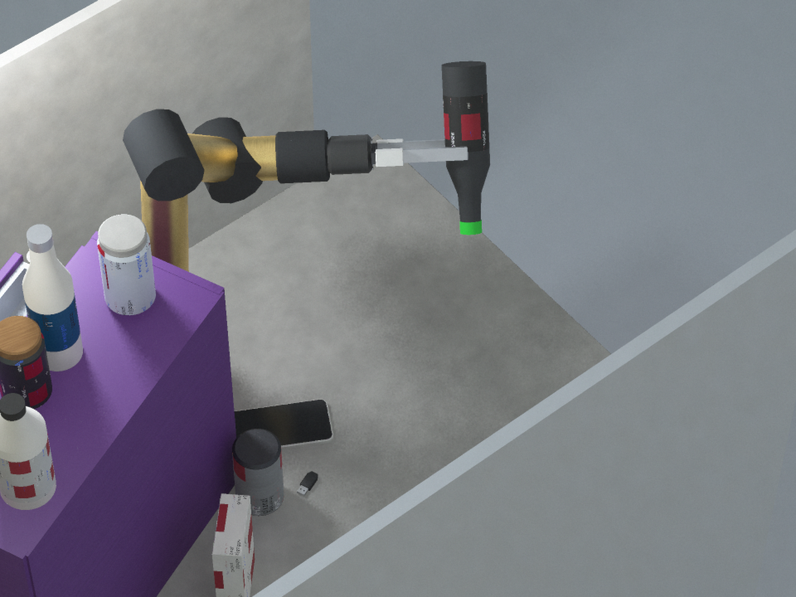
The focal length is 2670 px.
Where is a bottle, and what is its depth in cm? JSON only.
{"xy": [468, 133], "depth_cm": 357.4}
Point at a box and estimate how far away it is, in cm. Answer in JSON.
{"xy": [233, 547], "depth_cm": 343.1}
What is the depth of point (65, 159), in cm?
390.6
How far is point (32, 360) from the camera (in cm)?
316.4
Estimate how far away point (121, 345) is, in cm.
330.2
